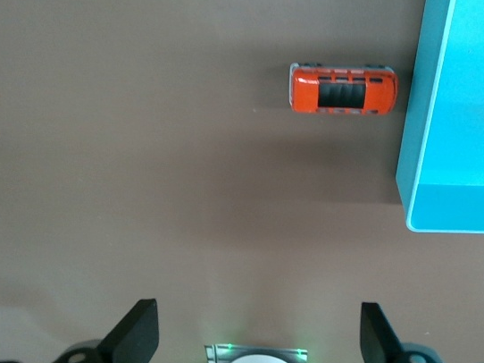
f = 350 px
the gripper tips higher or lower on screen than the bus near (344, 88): lower
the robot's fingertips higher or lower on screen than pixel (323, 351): higher
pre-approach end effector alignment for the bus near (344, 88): 8 cm to the right; 14 cm up
